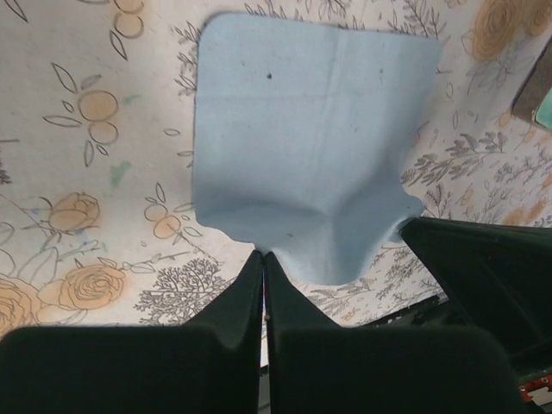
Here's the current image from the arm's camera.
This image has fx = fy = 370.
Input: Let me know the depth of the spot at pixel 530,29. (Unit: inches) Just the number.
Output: 9
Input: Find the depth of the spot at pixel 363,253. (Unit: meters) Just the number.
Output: 0.20
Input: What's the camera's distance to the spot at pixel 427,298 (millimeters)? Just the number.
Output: 353
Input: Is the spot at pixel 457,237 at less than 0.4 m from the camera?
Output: Yes.
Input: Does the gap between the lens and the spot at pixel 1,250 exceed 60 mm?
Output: Yes.
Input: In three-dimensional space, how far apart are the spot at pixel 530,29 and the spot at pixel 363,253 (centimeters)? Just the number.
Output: 17
